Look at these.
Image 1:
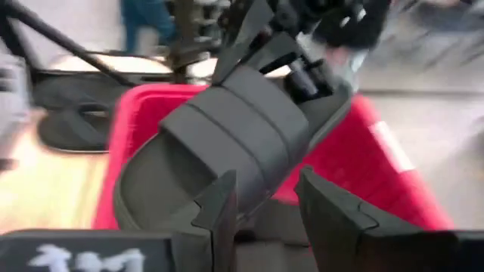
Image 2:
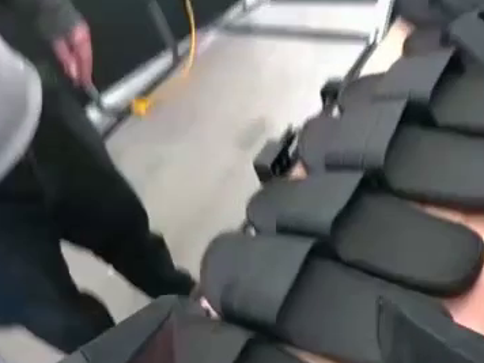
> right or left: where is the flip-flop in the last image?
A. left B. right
B. right
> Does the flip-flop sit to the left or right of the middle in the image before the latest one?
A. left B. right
A. left
